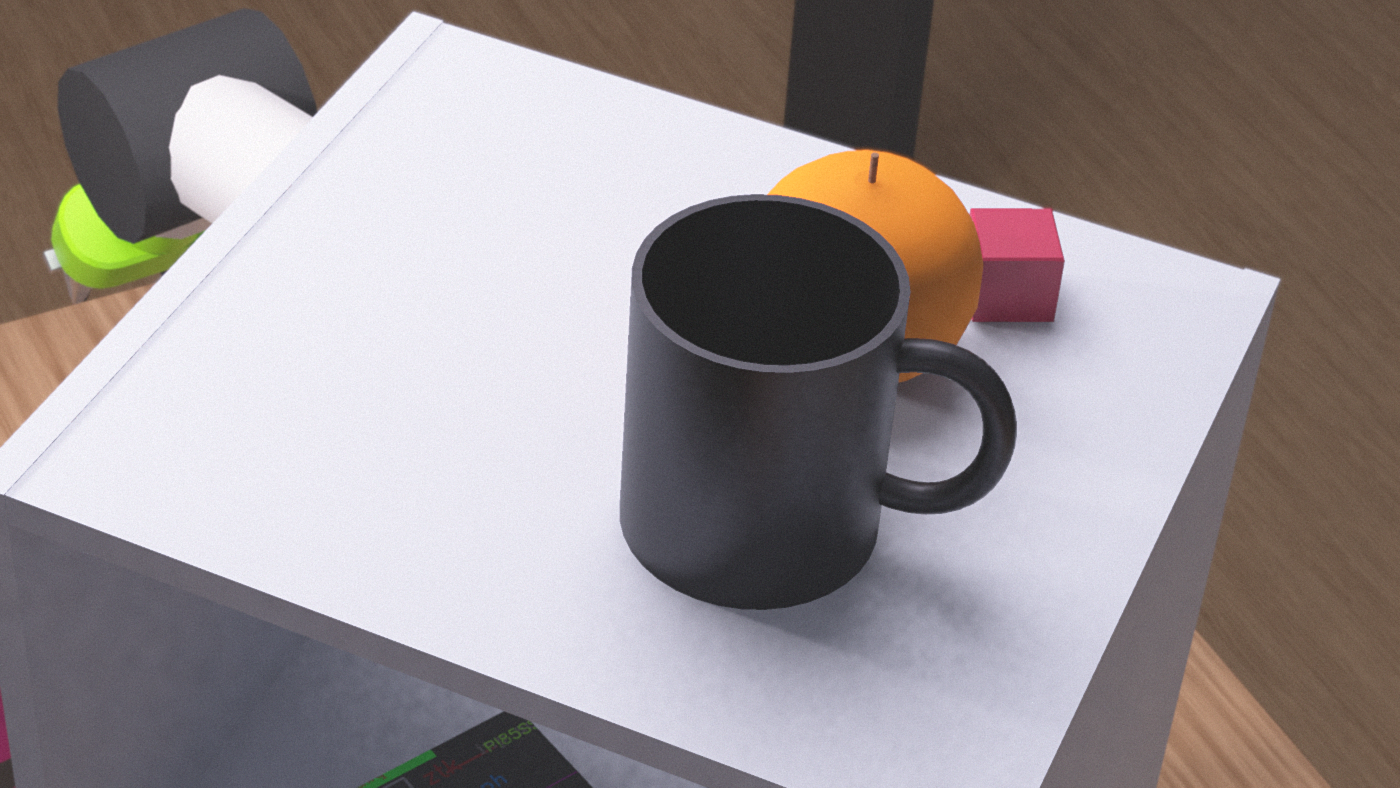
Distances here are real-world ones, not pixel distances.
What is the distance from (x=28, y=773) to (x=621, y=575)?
9.29 inches

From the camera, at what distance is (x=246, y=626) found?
1095 mm

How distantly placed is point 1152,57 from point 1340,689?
3.608 feet

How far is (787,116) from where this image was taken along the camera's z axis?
10.942 feet

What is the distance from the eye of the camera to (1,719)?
5.356ft

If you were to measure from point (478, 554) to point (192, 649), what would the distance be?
0.21 metres

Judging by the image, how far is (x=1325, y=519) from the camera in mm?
3147

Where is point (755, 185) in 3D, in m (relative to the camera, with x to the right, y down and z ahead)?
(0.019, -0.073, 1.025)

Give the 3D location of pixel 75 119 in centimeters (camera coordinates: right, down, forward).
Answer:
(-32.2, -14.2, 150.8)

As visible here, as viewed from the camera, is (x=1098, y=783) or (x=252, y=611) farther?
(x=1098, y=783)

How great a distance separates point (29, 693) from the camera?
0.95m

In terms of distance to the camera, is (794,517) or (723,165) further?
(723,165)

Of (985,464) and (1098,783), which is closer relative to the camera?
(985,464)

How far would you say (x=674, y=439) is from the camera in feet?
2.75

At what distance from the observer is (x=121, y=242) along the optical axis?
1612 millimetres

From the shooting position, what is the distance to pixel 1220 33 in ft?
12.56

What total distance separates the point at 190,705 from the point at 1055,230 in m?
0.36
